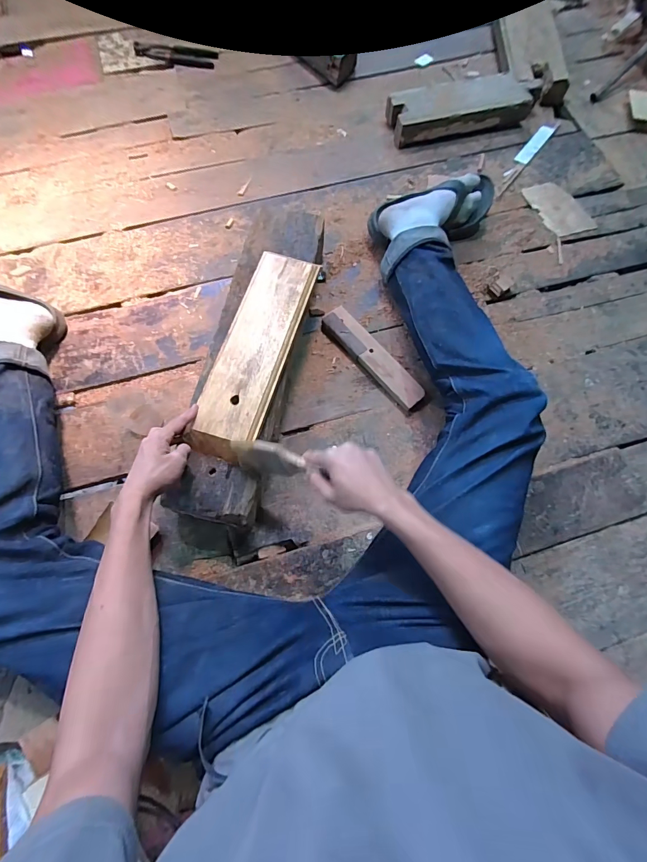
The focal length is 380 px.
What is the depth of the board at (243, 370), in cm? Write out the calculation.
Endpoints: (299, 259), (227, 462)
Physical size ≈ 35.1 cm
Size in the image = √((299 − 227)² + (462 − 259)²) = 215 px
Distance = focal length × physical size / size in the image = 380 × 35.1 / 215 = 62.0 cm
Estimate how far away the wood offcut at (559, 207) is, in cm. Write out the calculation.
Endpoints: (522, 190), (596, 227)
Physical size ≈ 19.6 cm
Size in the image = √((596 − 522)² + (227 − 190)²) = 83 px
Distance = focal length × physical size / size in the image = 380 × 19.6 / 83 = 89.7 cm
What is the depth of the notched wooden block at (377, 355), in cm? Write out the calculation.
Endpoints: (326, 313), (419, 405)
Physical size ≈ 25.1 cm
Size in the image = √((419 − 326)² + (405 − 313)²) = 131 px
Distance = focal length × physical size / size in the image = 380 × 25.1 / 131 = 72.8 cm
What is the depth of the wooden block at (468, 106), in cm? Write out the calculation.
Endpoints: (386, 122), (532, 95)
Physical size ≈ 36.2 cm
Size in the image = √((532 − 386)² + (122 − 95)²) = 148 px
Distance = focal length × physical size / size in the image = 380 × 36.2 / 148 = 92.9 cm
